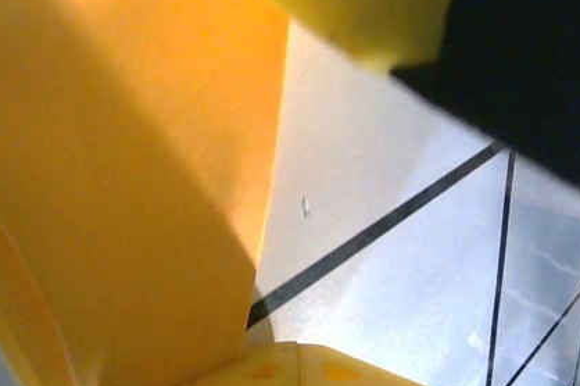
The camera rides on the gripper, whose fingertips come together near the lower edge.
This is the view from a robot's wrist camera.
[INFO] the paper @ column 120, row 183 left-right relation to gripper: left
